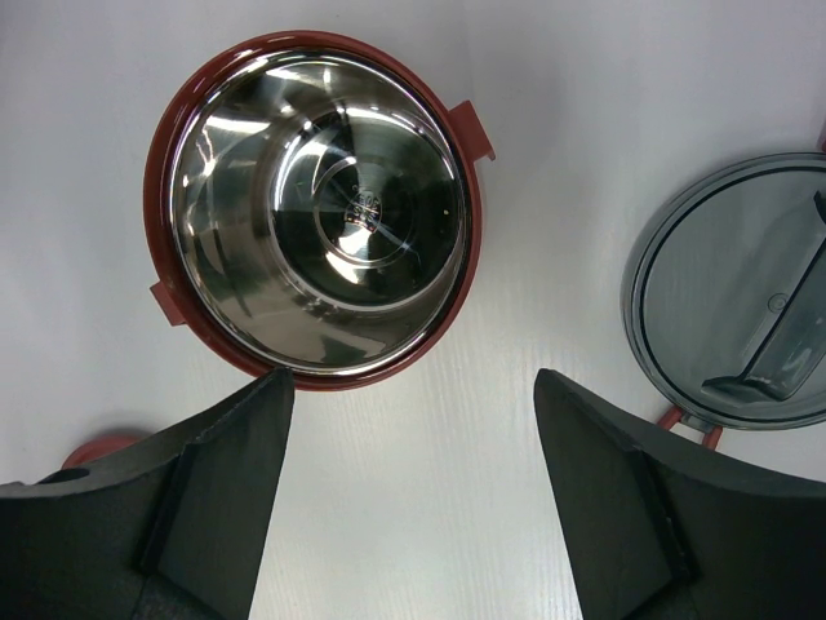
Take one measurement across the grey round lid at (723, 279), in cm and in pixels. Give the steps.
True size ≈ 13.7 cm
Edges: (723, 167), (723, 425)
Apparent size = 425 - 167 = 258 px
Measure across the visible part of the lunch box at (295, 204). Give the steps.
True size ≈ 14.5 cm
Edges: (148, 162), (478, 257)
Apparent size = sqrt((478 - 148)^2 + (257 - 162)^2) = 343 px
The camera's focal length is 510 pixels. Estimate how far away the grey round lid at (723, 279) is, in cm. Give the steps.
Depth = focal length * true size / apparent size = 510 * 13.7 / 258 = 27.1 cm
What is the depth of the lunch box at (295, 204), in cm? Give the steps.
Depth = focal length * true size / apparent size = 510 * 14.5 / 343 = 21.6 cm
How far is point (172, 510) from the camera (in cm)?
7.8
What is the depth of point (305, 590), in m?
0.372
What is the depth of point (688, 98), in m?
0.250
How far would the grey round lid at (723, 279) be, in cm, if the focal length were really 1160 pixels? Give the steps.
Depth = focal length * true size / apparent size = 1160 * 13.7 / 258 = 61.6 cm
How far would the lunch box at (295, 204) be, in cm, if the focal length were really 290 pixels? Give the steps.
Depth = focal length * true size / apparent size = 290 * 14.5 / 343 = 12.3 cm
